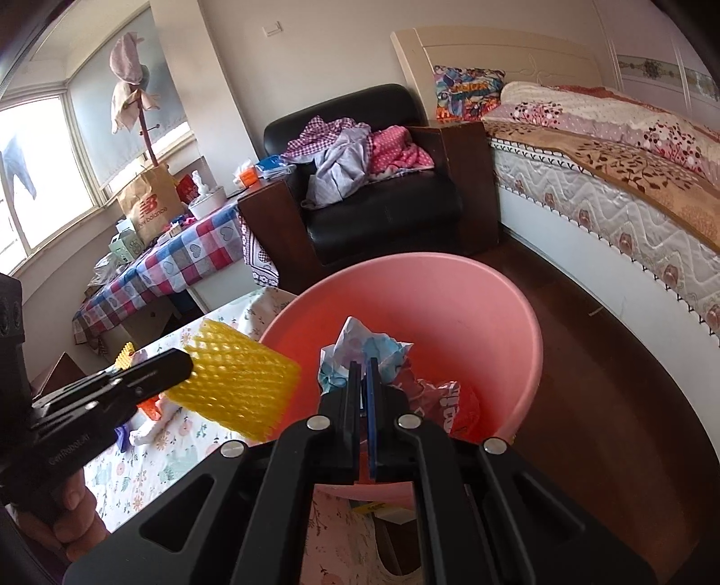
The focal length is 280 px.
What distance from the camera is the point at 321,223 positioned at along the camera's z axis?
92.3 cm

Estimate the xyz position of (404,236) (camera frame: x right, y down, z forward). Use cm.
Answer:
(15.4, -21.5, 96.3)

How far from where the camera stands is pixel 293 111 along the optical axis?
1.250m

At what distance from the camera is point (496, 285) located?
20.7cm

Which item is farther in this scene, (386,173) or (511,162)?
(386,173)

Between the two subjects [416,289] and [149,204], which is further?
[149,204]

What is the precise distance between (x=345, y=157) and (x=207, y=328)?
3.157 feet

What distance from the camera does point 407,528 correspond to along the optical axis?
40.8cm

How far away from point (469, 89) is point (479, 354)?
1.404 metres

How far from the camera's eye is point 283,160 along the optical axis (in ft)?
3.763

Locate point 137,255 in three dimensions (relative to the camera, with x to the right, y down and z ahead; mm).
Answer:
(-1186, -220, 1101)

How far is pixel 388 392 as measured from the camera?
0.099 m

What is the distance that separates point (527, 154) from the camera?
2.214ft

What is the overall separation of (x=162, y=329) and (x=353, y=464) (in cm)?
176.9

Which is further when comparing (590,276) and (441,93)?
(441,93)

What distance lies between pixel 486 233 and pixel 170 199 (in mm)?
1543

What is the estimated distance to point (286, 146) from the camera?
1.168 meters
